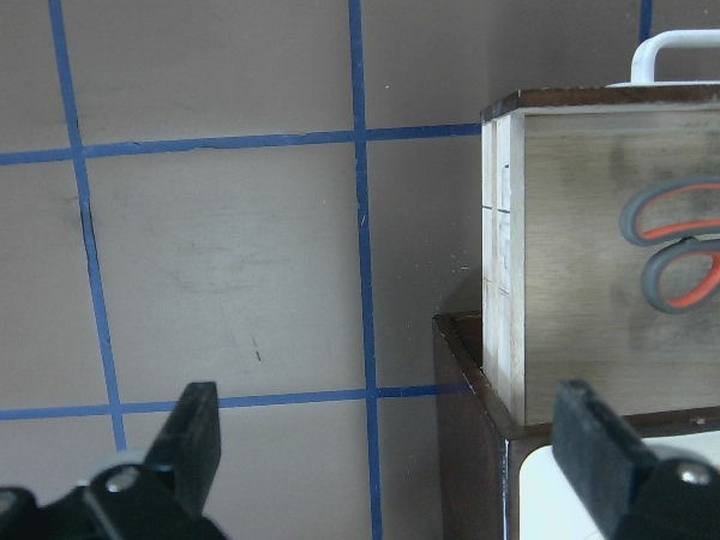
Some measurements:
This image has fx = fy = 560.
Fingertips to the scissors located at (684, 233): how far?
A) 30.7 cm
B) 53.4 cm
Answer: A
